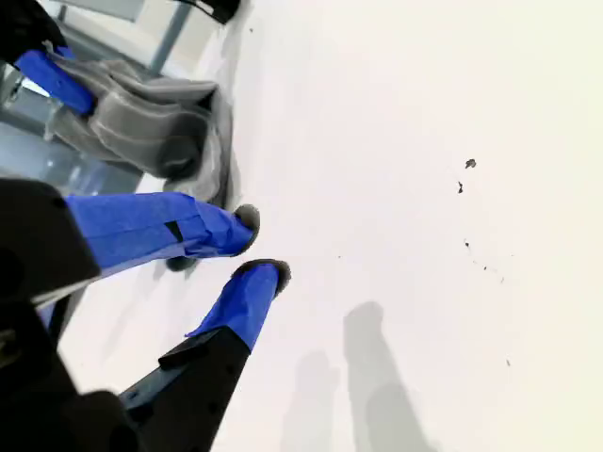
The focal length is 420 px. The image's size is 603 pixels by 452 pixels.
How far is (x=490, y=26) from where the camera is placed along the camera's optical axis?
154 mm

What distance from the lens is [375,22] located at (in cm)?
22.6

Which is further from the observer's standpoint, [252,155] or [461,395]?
[252,155]

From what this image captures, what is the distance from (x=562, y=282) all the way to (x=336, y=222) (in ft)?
0.332

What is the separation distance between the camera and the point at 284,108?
0.289 meters

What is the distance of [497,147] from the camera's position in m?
0.135

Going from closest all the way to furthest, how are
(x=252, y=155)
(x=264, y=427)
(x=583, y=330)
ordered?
(x=583, y=330) → (x=264, y=427) → (x=252, y=155)

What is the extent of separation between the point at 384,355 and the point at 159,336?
249 mm

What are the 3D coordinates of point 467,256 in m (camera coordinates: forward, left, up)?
(0.131, -0.050, -0.010)

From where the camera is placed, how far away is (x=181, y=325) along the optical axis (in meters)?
0.312

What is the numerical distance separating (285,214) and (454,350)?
13.1 cm

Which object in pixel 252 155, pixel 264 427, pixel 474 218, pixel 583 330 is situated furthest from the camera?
pixel 252 155

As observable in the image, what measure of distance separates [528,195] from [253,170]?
0.205 meters

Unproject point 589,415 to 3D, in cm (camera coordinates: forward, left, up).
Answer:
(9.2, -6.2, -4.1)

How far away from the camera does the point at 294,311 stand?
19.8cm

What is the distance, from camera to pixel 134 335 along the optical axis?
401mm

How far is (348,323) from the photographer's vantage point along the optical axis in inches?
6.51

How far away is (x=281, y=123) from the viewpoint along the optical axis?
284 mm

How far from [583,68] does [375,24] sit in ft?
0.421

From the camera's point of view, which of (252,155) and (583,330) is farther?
(252,155)

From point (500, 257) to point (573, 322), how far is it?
26mm

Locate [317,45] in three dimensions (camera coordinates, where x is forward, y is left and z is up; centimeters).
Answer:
(27.8, -0.8, 11.7)
